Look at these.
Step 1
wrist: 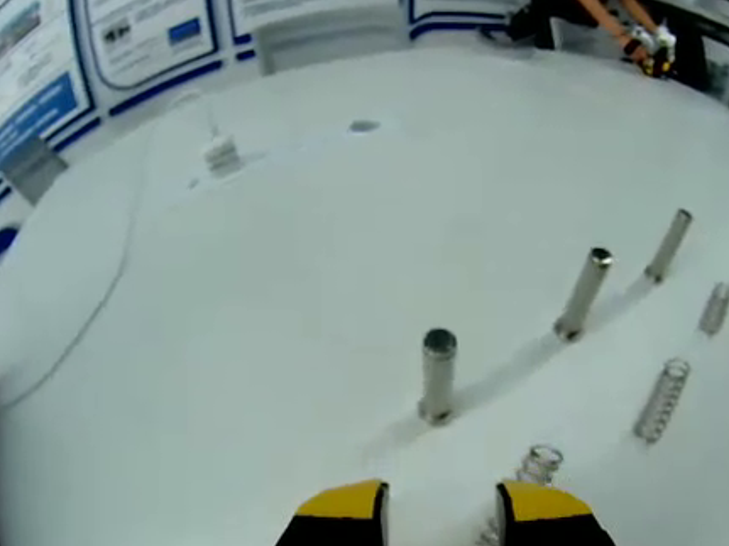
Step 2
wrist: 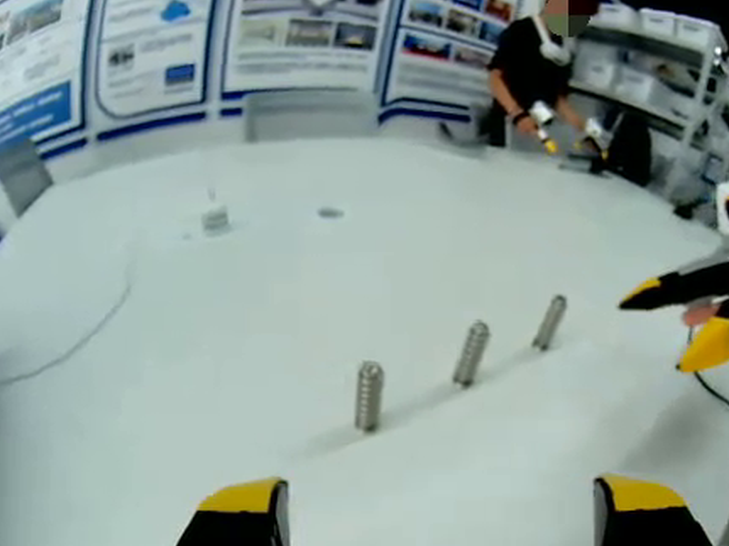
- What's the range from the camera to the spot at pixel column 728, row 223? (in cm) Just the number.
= 17.6
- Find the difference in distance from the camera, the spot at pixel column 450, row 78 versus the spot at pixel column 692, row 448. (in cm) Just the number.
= 203.8
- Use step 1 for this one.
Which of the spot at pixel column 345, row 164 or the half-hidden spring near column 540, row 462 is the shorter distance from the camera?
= half-hidden spring near column 540, row 462
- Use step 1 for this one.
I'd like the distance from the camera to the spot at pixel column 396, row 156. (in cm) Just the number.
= 34.3
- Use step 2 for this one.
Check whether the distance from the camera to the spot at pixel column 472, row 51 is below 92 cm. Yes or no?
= No.
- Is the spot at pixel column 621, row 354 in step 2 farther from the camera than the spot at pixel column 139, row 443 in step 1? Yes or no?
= Yes.
